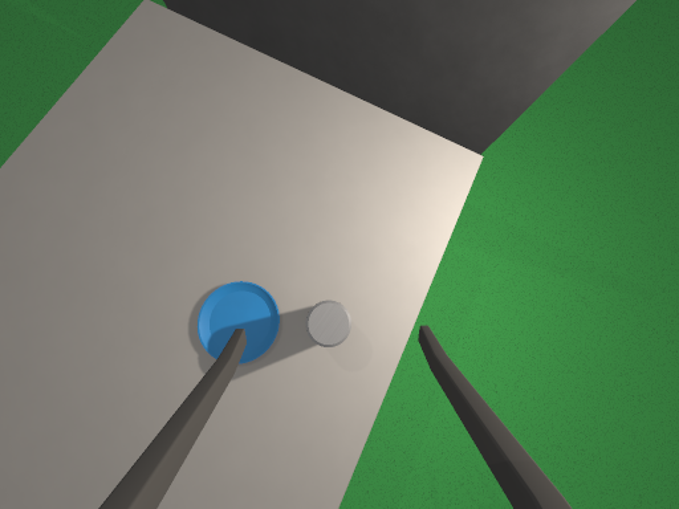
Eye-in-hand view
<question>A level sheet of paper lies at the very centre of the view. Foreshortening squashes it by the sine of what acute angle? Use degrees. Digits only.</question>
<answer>78</answer>
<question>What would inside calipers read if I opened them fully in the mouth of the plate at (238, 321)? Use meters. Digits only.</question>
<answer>0.137</answer>
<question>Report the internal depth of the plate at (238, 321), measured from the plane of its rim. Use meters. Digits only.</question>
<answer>0.009</answer>
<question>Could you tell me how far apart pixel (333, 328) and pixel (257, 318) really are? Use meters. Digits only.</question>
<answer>0.178</answer>
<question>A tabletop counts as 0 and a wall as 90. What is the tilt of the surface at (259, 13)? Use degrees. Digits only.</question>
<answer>90</answer>
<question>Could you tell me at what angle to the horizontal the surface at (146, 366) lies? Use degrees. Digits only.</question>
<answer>0</answer>
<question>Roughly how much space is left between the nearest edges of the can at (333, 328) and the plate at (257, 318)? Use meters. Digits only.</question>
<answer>0.052</answer>
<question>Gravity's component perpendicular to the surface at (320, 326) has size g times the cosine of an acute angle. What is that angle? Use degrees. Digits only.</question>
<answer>0</answer>
